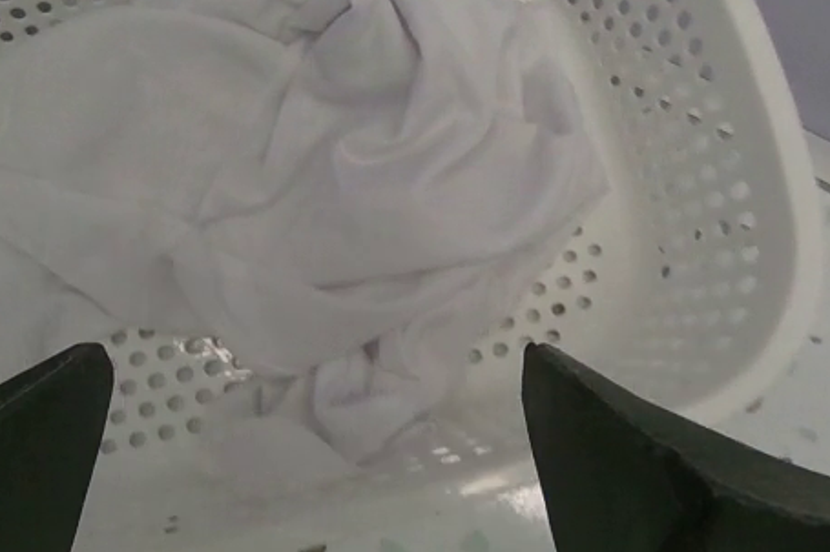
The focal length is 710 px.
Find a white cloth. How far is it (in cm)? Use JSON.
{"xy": [314, 155], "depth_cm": 29.0}
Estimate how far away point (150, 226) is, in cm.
30.7
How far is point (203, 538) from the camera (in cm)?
21.7
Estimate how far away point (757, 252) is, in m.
0.245
